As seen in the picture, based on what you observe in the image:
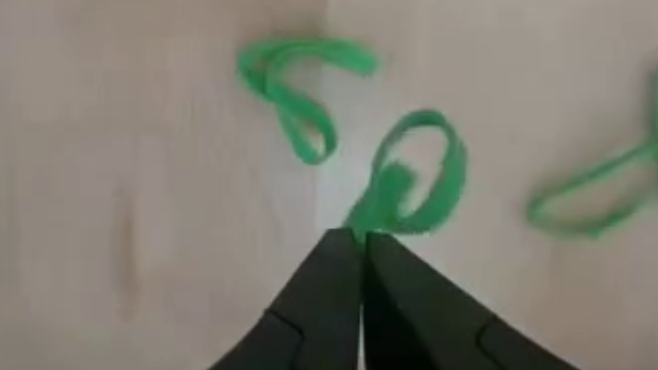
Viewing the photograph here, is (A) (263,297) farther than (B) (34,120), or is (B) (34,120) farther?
(A) (263,297)

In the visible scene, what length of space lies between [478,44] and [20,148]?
146mm

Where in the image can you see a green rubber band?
[412,172]

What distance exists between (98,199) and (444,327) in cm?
16.0

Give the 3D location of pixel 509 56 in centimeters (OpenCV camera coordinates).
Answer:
(5.7, -4.1, 20.4)

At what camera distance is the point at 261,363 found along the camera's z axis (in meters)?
0.063

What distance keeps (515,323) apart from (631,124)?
8.5 cm

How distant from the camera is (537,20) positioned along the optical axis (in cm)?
20.0

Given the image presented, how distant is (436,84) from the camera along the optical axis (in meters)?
0.205

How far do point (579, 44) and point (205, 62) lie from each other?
0.118 metres

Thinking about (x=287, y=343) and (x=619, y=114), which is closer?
(x=287, y=343)

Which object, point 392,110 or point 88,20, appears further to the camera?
point 392,110

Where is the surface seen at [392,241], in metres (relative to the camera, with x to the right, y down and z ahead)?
(0.010, 0.009, 0.100)

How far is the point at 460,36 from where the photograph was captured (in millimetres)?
199

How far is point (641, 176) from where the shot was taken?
0.754 ft

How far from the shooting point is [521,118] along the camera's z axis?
0.214m

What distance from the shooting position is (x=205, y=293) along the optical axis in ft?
0.746

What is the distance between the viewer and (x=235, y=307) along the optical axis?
0.232 metres
